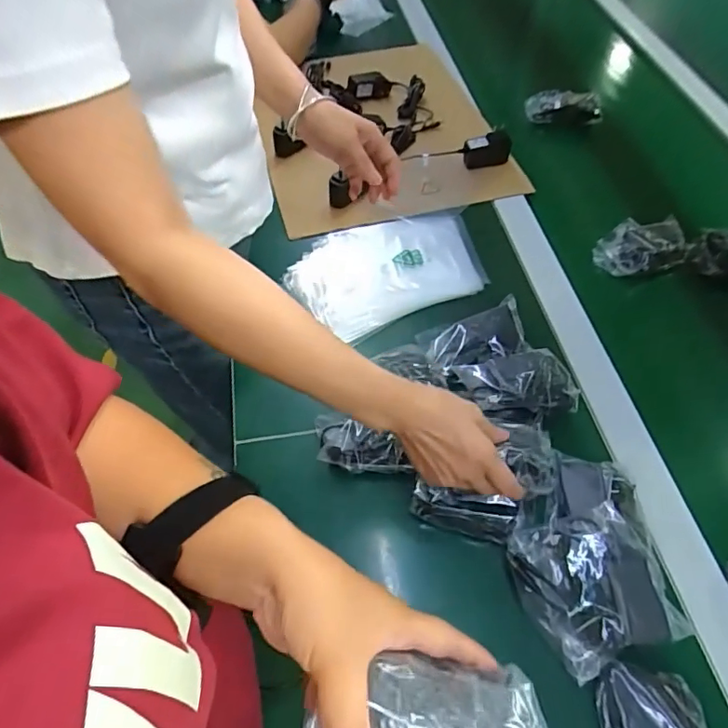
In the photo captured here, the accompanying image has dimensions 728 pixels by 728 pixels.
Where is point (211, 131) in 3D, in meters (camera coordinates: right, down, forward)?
(-0.135, -0.205, 0.465)

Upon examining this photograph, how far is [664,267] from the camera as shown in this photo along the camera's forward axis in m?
0.713

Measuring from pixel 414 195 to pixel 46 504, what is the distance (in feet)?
2.359

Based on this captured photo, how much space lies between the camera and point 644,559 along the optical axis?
466 millimetres

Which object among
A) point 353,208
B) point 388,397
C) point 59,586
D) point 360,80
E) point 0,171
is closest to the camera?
point 59,586

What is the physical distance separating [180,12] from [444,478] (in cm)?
41.2

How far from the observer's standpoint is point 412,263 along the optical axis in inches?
28.67

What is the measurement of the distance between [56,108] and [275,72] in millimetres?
353

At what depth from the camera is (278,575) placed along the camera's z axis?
0.271 meters

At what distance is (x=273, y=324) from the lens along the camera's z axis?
37.1 centimetres

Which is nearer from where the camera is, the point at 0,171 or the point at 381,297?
the point at 0,171

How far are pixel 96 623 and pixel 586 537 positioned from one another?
0.402 meters

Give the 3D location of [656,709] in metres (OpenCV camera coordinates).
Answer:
(0.226, 0.268, 0.407)

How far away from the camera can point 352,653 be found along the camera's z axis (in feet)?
0.843

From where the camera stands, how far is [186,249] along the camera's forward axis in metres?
0.345

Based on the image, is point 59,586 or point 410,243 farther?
point 410,243

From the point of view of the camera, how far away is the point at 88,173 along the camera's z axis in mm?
309

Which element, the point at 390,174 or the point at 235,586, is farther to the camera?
the point at 390,174

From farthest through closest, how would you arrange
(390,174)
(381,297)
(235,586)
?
(381,297) > (390,174) > (235,586)

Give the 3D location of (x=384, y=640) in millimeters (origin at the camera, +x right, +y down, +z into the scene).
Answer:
(11, 140, 266)

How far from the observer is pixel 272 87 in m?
0.588

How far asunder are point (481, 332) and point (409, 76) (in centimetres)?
56.9

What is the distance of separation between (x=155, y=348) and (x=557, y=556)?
18.75 inches
